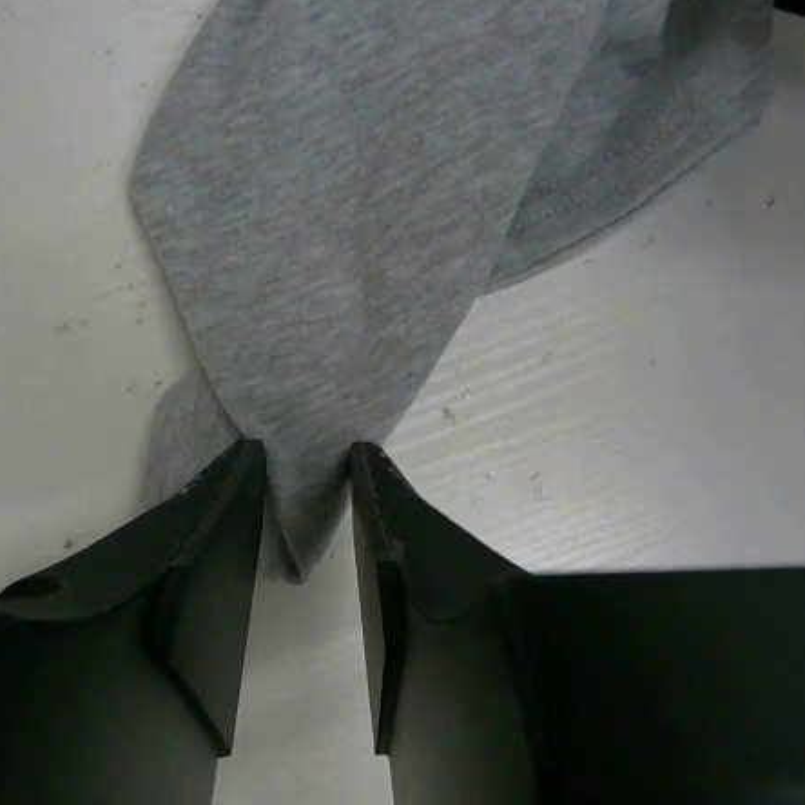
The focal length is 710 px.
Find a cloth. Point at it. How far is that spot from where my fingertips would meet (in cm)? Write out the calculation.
Where the fingertips would meet: at (303, 458), depth ~ 14.9 cm
Cloth: at (397, 120), depth ~ 16.1 cm
Ahead = object depth - fingertip depth = 16.1 - 14.9 = 1.2 cm
Right of the fingertips ~ 2.1 cm
Down from the fingertips ~ -7.6 cm
Straight-line distance = sqrt(ahead**2 + right**2 + down**2) = sqrt(1.2**2 + 2.1**2 + (-7.6)**2) = 8.0 cm
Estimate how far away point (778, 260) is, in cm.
18.6
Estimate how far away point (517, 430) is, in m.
0.175
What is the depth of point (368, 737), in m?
0.170
